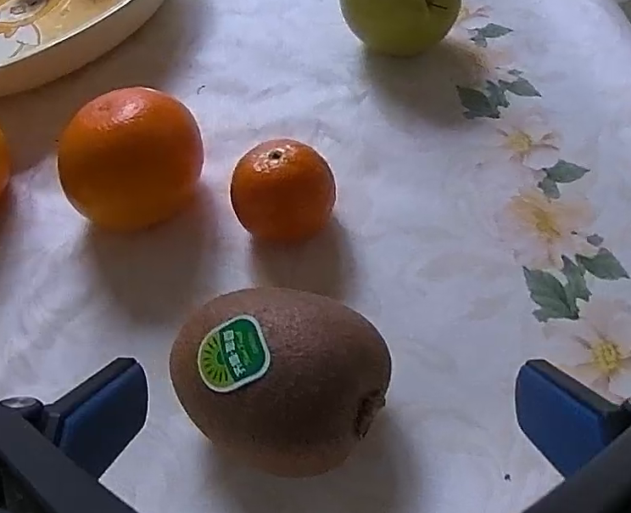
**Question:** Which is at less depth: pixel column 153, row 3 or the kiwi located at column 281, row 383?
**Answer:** The kiwi located at column 281, row 383 is nearer the lens.

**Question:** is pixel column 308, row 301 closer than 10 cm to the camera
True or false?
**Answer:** False.

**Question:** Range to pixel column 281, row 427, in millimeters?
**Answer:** Roughly 151 mm.

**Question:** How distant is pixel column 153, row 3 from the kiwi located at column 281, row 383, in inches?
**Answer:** That's roughly 9.1 in.

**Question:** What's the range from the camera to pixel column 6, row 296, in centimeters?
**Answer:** Its depth is about 22.6 cm.

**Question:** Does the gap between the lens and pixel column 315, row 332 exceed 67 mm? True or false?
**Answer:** True.

